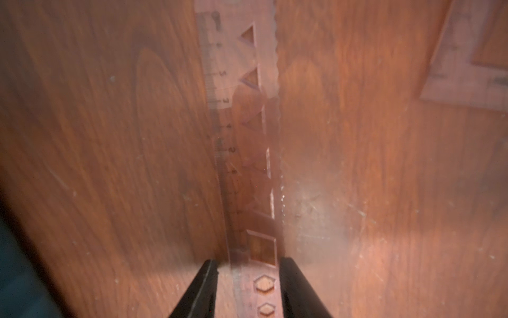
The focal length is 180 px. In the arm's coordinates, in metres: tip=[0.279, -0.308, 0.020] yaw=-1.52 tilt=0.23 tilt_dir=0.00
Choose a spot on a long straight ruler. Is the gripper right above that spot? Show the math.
Long straight ruler: pixel (235, 23)
Where the gripper would land: (251, 252)
Offset right in the picture ≈ -0.007 m
Offset up in the picture ≈ 0.106 m
Picture right, in the arm's axes = (cos(yaw), sin(yaw)) = (cos(-1.52), sin(-1.52)) = (0.051, -0.999)
Picture up, in the arm's axes = (-sin(yaw), cos(yaw)) = (0.999, 0.051)
Move = offset right × picture right + offset up × picture up = -0.007 × (0.051, -0.999) + 0.106 × (0.999, 0.051) = (0.106, 0.012) m
Target = tip + move = (0.279, -0.308) + (0.106, 0.012) = (0.385, -0.296) m
Length of the move = √(0.106² + 0.012²) = 0.107 m
Lined up (within 0.02 m)? 0.107 ≥ 0.02, so no
